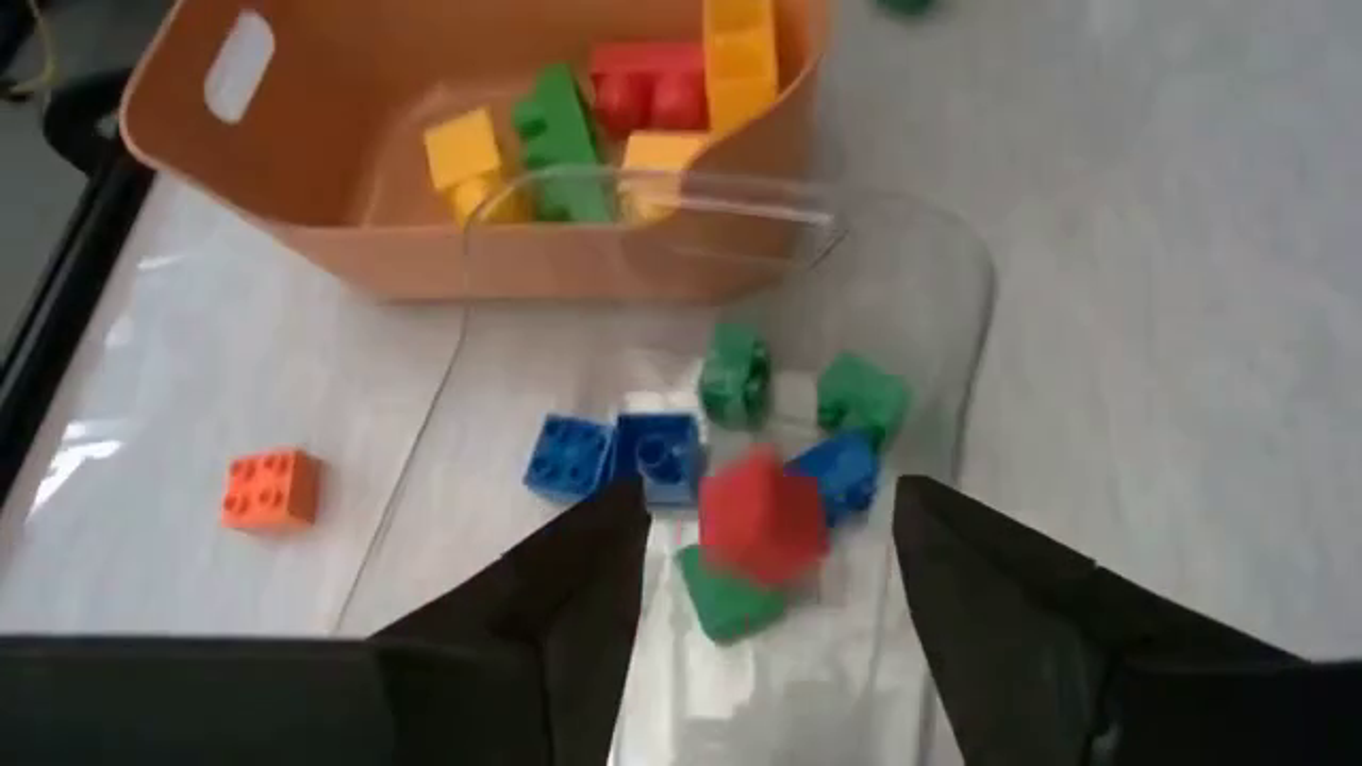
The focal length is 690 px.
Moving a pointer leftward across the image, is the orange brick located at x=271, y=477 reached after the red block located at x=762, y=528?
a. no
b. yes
b.
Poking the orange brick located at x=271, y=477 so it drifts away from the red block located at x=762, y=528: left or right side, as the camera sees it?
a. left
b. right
b.
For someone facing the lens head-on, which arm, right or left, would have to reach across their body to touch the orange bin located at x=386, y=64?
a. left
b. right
a.
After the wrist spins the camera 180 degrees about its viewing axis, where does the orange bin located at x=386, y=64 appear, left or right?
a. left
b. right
b.
